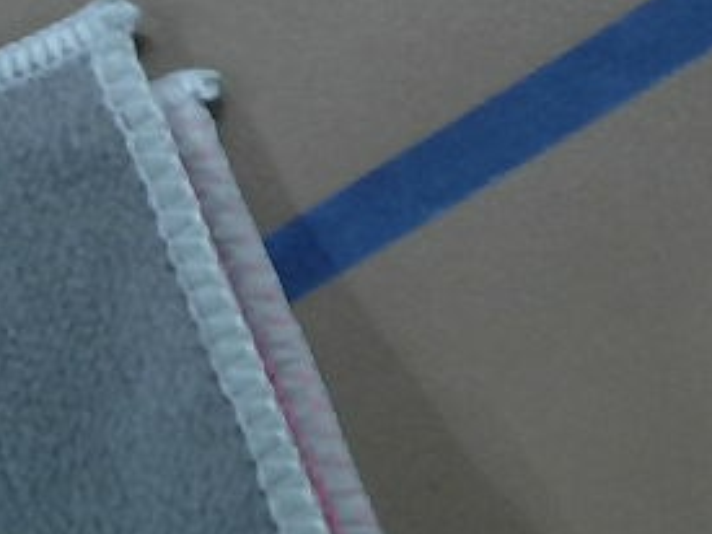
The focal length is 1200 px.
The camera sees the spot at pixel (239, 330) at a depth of 17 centimeters.
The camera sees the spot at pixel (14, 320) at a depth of 18 centimeters.
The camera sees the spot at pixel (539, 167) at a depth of 17 centimeters.
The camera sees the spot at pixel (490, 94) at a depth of 17 centimeters.
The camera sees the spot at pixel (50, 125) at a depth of 17 centimeters.
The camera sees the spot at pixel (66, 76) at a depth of 17 centimeters.
